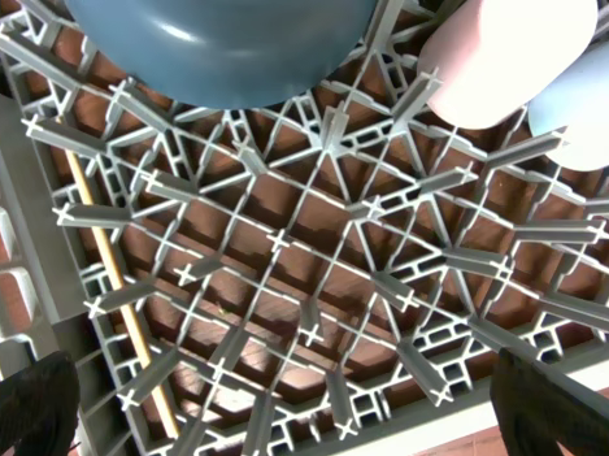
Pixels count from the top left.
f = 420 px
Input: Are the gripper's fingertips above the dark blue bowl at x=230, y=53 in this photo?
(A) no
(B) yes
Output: (A) no
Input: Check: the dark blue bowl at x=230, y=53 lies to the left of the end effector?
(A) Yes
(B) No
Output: (A) Yes
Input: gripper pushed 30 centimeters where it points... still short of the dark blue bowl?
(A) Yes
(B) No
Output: (B) No
